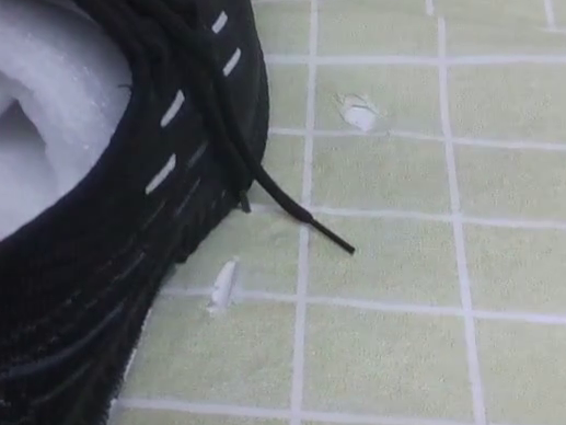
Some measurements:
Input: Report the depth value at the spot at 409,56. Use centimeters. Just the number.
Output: 39
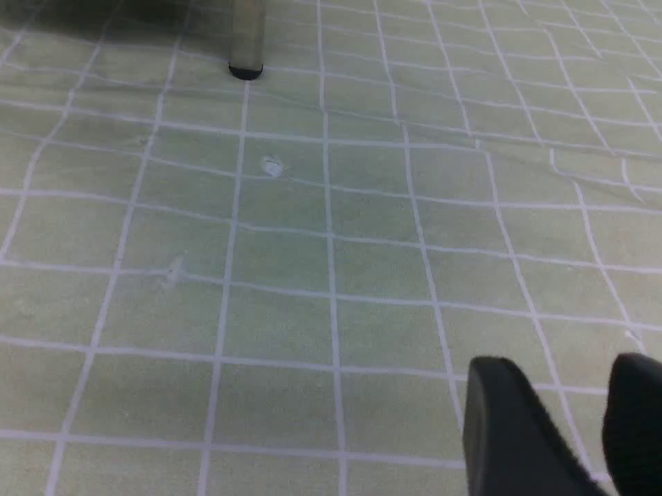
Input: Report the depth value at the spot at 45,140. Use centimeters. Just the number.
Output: 33
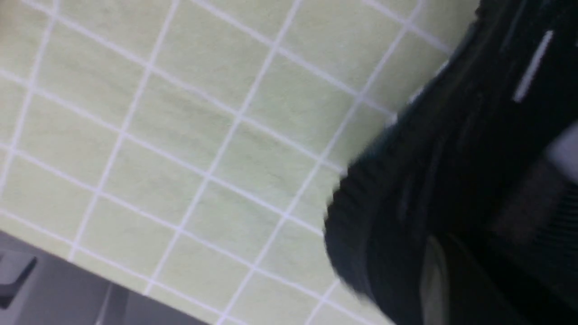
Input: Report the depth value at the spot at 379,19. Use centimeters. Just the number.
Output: 19
